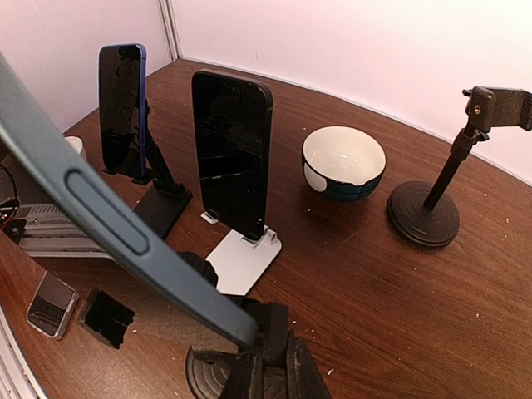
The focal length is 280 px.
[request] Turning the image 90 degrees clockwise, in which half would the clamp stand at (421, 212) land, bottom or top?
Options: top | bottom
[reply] bottom
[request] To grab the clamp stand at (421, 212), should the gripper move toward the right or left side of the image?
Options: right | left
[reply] right
